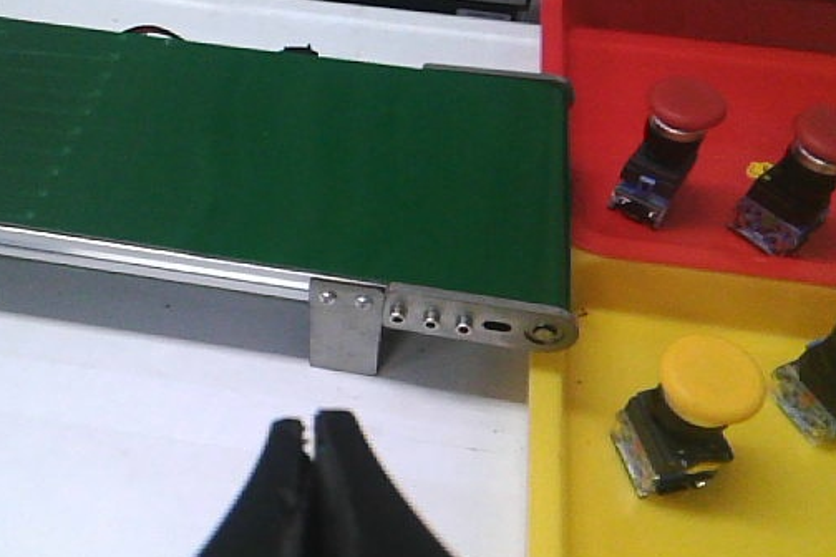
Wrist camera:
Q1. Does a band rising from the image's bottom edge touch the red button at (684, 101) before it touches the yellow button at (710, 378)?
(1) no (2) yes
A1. (1) no

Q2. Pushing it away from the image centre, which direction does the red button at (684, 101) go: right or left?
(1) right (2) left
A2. (1) right

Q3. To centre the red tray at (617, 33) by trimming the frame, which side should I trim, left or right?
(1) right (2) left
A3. (2) left

